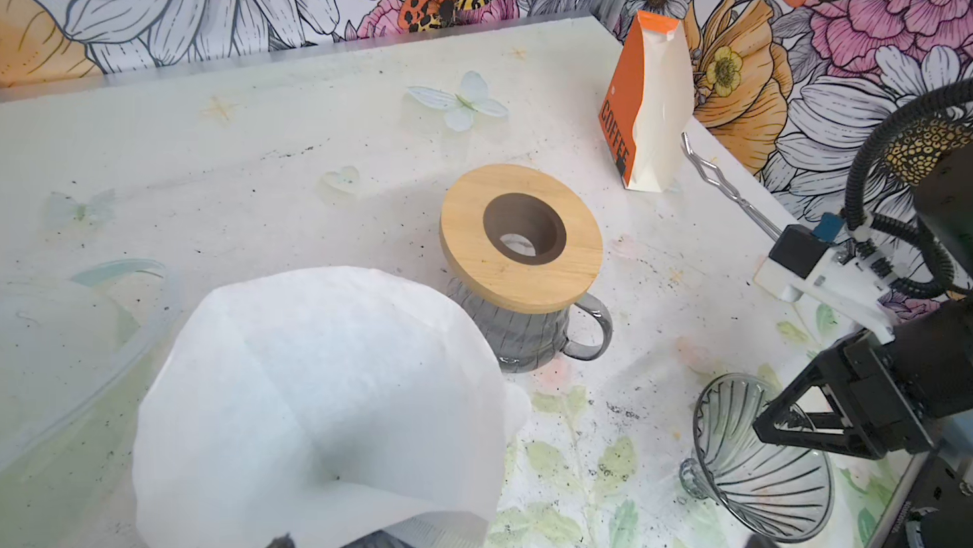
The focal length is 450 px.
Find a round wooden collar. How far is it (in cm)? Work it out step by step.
Position in the image: (506, 198)
Edge pixels: (444, 201), (595, 277)
Span in pixels = sqrt((595 - 444)**2 + (277 - 201)**2) = 169 px
Real span ~ 11.7 cm
Depth = focal length * real span / span in pixels = 450 * 11.7 / 169 = 31.2 cm
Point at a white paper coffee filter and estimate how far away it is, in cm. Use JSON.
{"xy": [328, 426], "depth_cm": 19.6}
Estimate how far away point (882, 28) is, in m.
0.536
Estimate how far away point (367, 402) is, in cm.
19.3
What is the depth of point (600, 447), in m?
0.374
